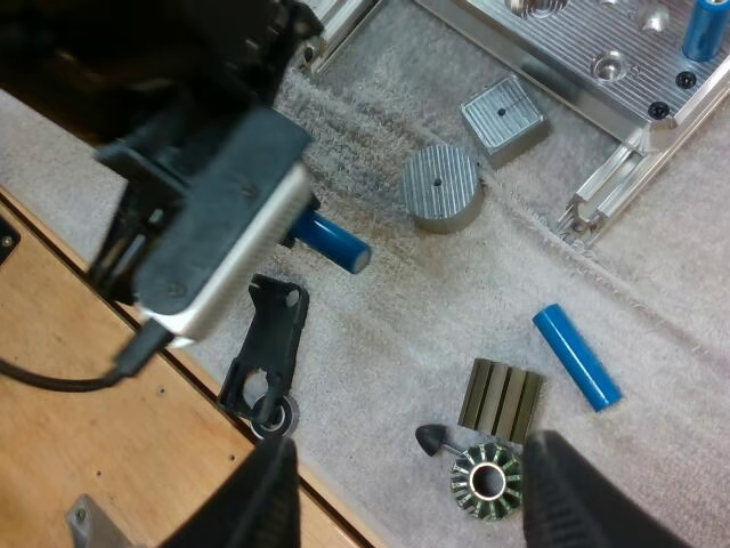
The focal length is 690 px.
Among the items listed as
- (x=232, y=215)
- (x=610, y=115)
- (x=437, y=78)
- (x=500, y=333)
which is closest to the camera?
(x=232, y=215)

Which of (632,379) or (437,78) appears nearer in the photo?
(632,379)

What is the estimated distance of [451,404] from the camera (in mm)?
425

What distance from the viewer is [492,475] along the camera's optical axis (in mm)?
376

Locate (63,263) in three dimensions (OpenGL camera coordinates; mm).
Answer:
(-232, 17, -524)

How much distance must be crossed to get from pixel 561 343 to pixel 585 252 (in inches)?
2.33

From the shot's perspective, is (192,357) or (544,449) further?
(192,357)

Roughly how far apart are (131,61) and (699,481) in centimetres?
34.8

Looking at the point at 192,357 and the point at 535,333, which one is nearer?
the point at 535,333

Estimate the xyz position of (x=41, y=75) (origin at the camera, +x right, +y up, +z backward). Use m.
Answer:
(-0.107, 0.068, -0.226)

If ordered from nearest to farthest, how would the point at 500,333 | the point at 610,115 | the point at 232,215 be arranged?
the point at 232,215 < the point at 610,115 < the point at 500,333

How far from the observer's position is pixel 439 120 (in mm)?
470

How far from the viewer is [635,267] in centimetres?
41.6

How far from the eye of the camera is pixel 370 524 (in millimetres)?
422

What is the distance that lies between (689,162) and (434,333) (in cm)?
18.5

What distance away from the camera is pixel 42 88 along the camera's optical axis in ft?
0.758

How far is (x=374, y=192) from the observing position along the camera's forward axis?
18.52 inches

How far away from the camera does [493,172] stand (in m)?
0.451

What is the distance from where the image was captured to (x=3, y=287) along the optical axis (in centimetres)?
53.1

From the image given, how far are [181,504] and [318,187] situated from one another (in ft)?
0.751

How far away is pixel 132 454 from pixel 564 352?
291mm

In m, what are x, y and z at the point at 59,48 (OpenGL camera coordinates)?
(-0.098, 0.074, -0.218)

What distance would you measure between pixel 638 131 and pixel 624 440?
0.173 m
